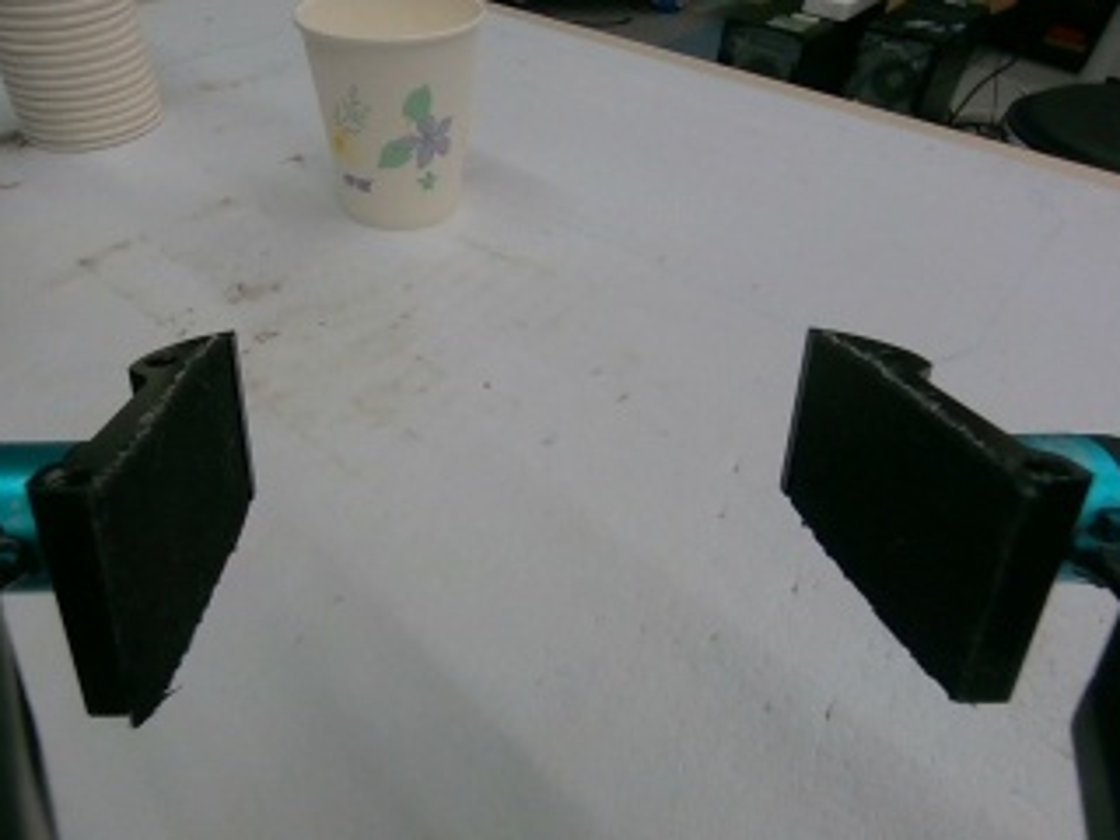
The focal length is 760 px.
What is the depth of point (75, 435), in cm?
23.7
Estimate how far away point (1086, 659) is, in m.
0.180
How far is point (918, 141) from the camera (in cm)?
38.5
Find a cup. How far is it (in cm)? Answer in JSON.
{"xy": [390, 47], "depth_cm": 26.8}
